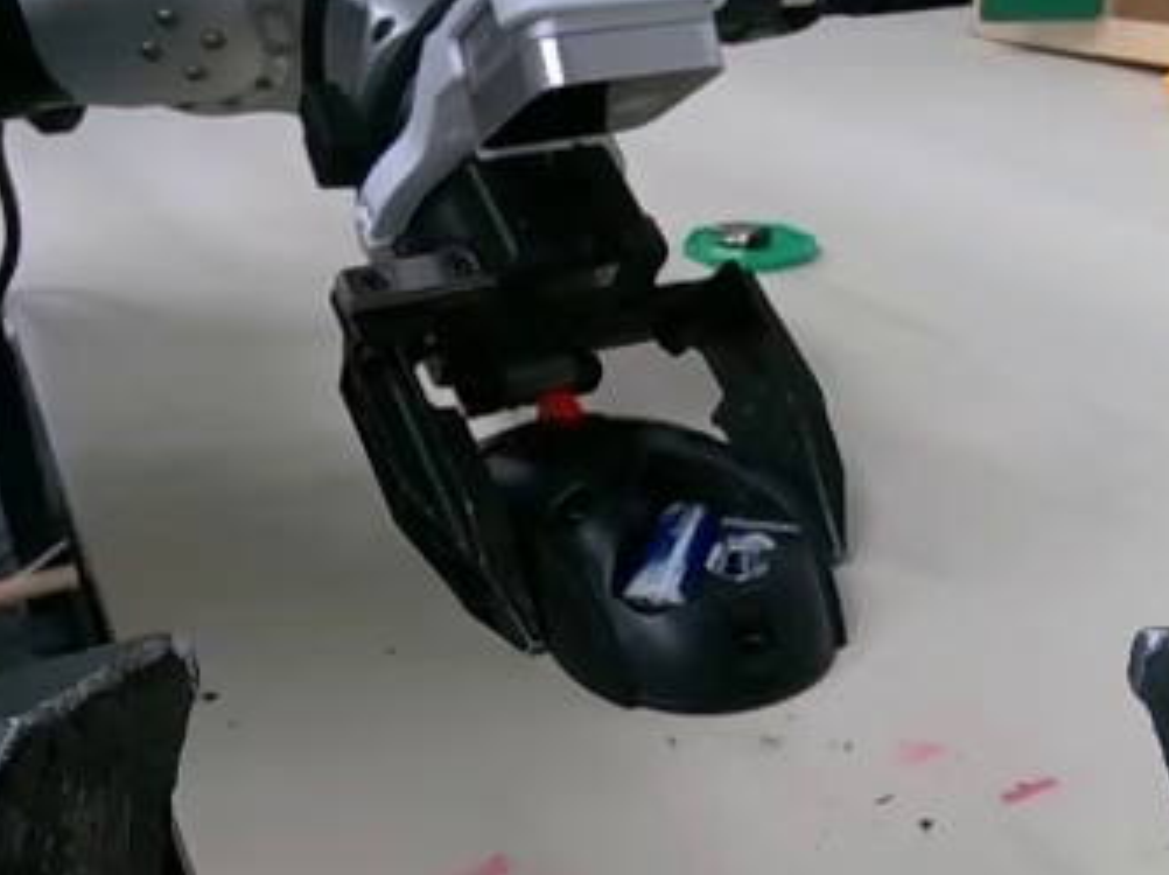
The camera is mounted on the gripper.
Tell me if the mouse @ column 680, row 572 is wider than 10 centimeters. No.
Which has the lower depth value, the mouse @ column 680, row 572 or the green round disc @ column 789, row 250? mouse
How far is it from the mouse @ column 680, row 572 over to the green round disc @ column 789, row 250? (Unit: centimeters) 26.7
